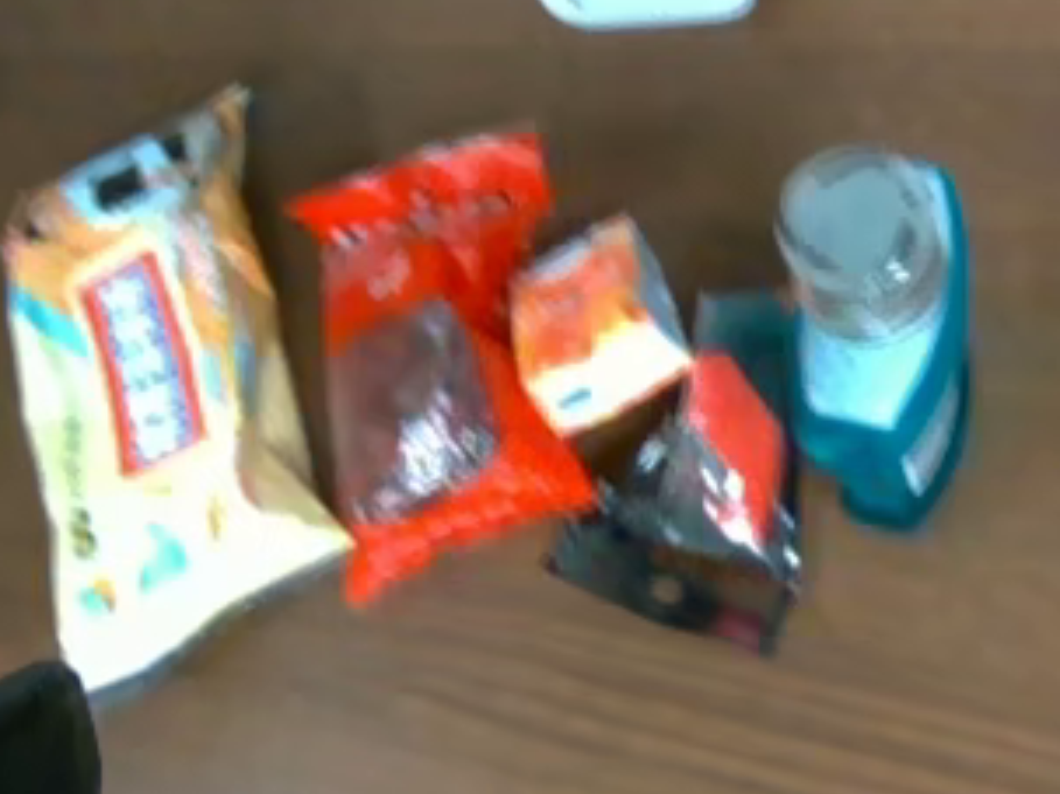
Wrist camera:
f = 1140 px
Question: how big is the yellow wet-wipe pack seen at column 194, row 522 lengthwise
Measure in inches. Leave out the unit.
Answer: 7.5

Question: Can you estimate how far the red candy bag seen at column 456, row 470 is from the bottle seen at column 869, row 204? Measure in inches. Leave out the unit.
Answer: 7.9

